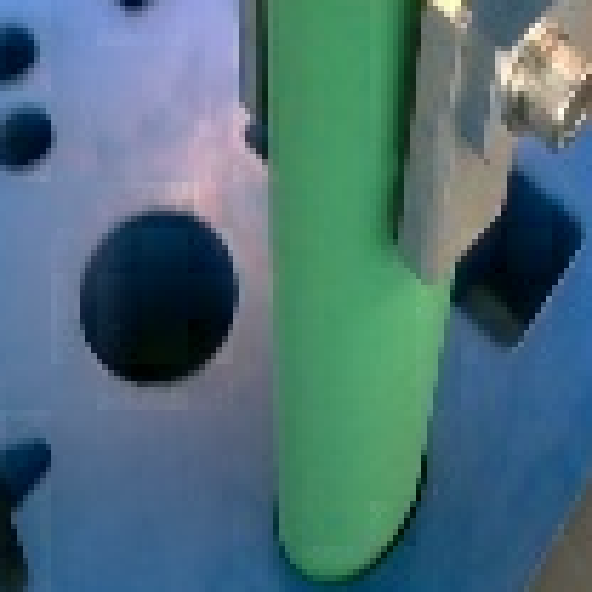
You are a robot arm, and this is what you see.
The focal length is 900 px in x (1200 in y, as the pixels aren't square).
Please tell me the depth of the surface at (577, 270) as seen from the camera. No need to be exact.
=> About 0.25 metres.
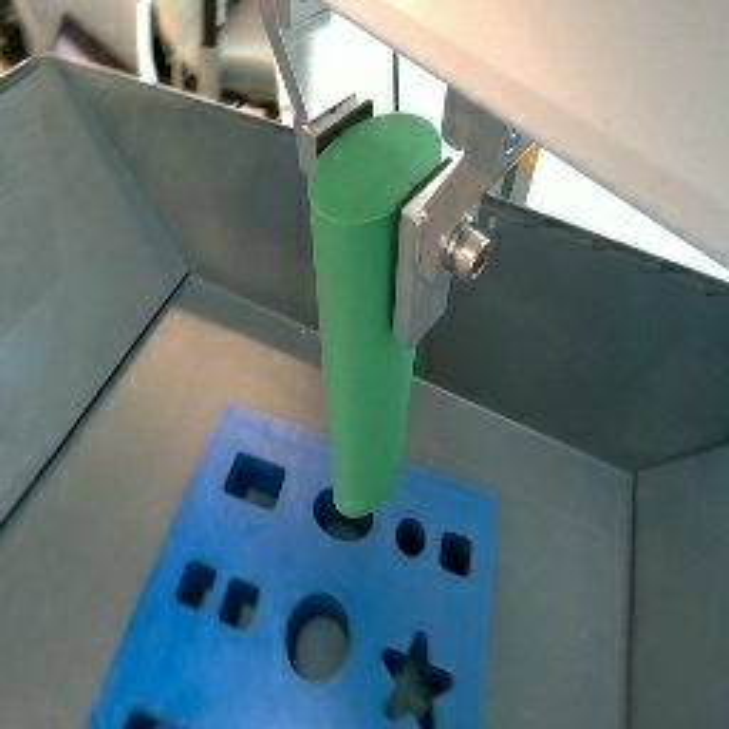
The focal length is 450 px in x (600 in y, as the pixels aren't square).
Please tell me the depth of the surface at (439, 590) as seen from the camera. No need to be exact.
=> About 0.31 metres.
